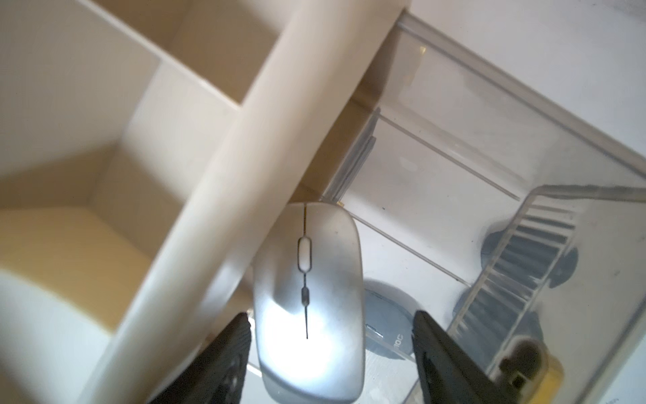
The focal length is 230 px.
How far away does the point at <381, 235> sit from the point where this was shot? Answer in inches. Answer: 11.3 inches
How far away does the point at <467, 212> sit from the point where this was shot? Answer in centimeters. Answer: 27.6 centimeters
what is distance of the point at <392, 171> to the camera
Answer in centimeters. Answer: 28.5 centimeters
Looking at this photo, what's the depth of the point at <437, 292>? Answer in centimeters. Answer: 28.2 centimeters
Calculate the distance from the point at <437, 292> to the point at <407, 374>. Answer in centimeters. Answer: 10.6 centimeters
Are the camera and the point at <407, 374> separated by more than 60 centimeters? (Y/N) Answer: N
